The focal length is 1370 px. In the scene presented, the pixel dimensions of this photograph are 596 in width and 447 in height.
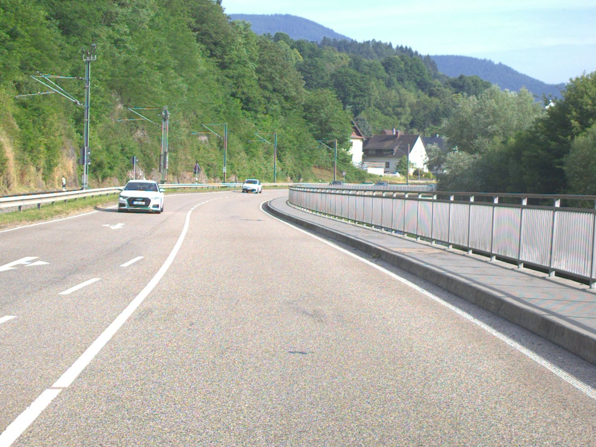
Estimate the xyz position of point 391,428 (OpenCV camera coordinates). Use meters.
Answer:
(0.56, 1.21, 8.19)

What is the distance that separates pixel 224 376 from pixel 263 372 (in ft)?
1.08

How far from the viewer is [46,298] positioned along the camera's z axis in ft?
52.4

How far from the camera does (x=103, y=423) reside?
811 cm

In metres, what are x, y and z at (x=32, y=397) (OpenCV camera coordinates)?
(-1.75, 1.14, 9.03)

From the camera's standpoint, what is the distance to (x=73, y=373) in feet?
33.2

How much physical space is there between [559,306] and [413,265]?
28.8 ft

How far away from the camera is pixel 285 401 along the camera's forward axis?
357 inches

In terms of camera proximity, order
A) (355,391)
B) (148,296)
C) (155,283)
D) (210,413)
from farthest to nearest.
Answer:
(155,283) → (148,296) → (355,391) → (210,413)

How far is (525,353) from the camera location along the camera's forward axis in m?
11.6

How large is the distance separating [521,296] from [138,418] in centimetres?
757

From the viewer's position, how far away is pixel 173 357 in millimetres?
11115

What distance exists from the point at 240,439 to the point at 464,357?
4.01 m

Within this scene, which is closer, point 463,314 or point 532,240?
point 463,314

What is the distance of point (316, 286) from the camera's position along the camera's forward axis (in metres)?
18.2

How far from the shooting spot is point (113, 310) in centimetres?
1469

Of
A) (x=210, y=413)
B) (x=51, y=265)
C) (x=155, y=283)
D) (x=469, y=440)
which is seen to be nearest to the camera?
(x=469, y=440)

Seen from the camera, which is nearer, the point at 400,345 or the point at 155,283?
the point at 400,345

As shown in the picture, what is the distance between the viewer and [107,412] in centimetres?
849

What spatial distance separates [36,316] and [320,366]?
4340 millimetres

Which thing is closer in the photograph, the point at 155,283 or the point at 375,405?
the point at 375,405

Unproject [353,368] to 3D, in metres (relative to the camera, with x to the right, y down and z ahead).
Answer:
(0.42, 1.11, 10.51)

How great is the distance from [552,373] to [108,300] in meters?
6.60
